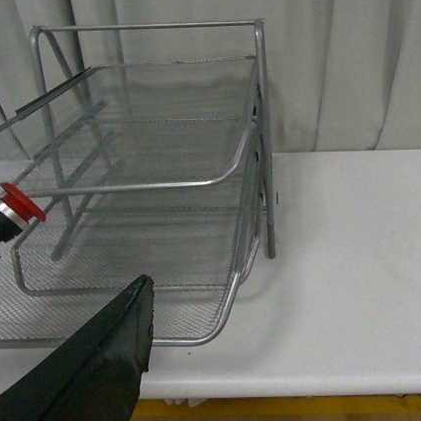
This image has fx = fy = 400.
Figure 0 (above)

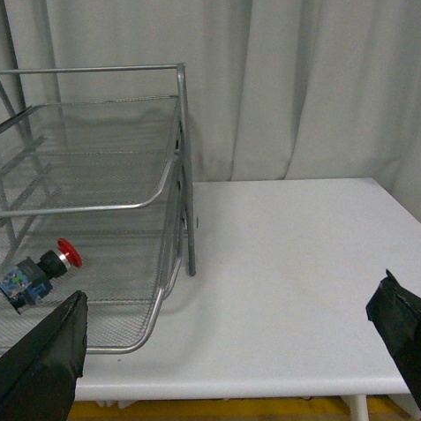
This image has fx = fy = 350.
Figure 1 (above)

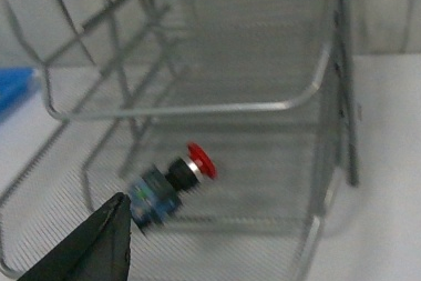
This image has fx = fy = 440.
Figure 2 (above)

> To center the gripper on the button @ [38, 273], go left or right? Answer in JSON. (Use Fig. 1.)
{"result": "left"}
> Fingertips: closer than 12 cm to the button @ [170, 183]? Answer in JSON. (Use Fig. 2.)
{"result": false}
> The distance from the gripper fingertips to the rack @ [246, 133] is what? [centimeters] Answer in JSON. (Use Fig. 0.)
{"result_cm": 26.7}
